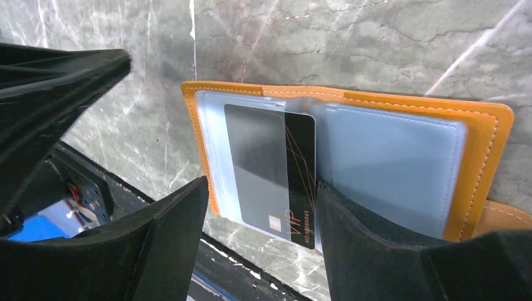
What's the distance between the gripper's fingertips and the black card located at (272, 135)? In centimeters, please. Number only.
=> 2.8
